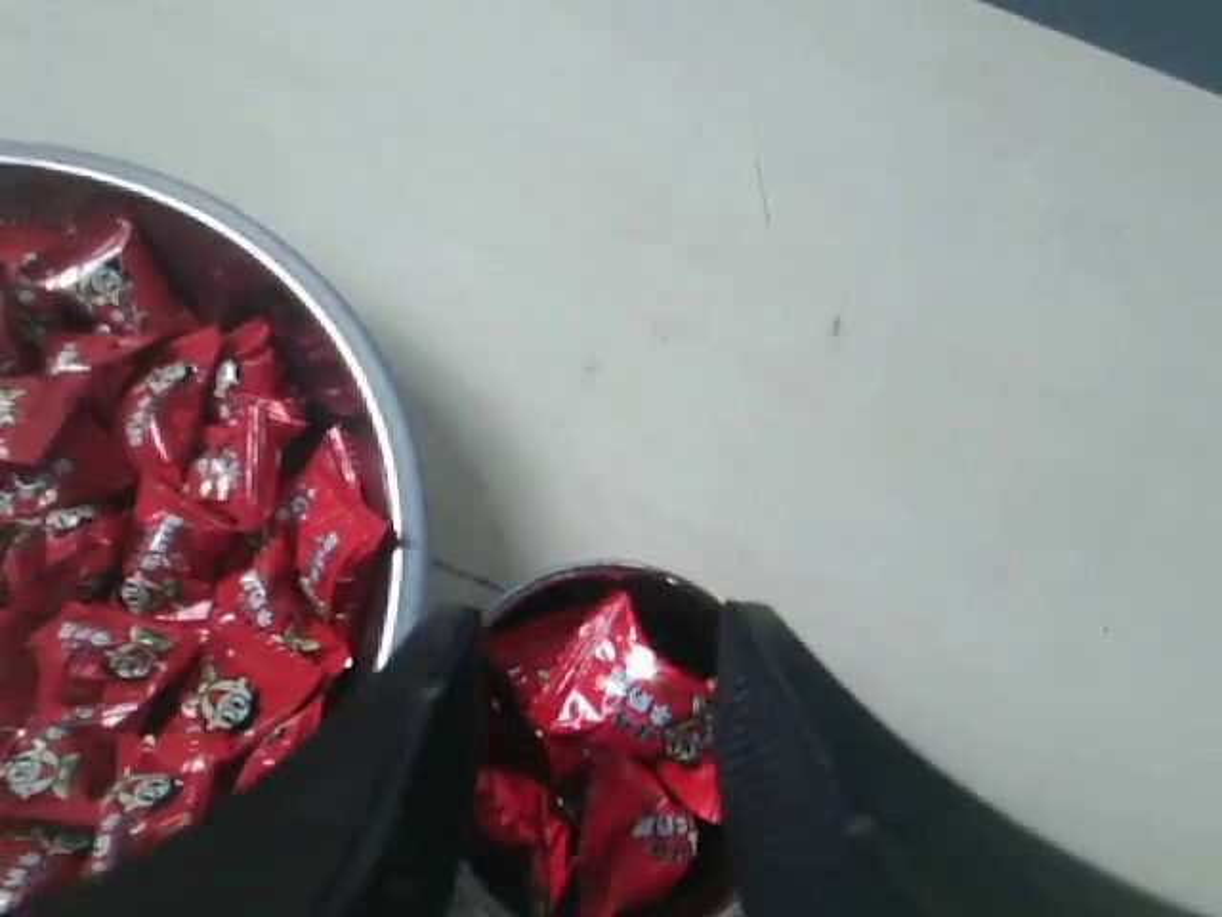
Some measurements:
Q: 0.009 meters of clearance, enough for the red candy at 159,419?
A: no
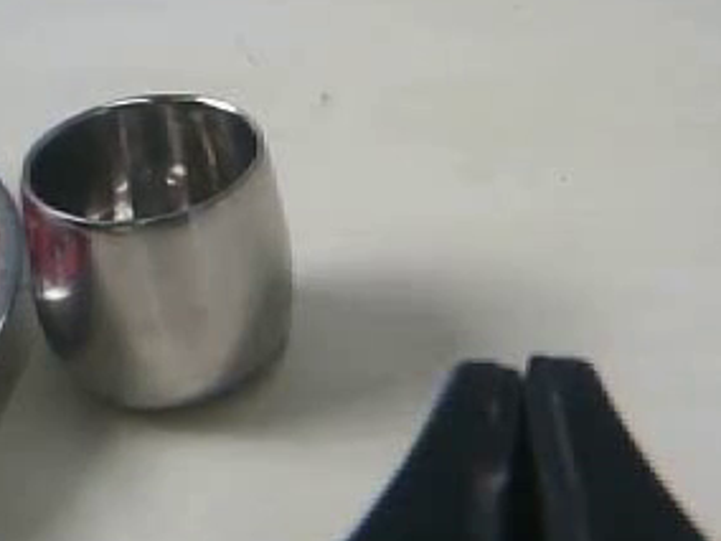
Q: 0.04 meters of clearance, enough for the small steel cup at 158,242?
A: no
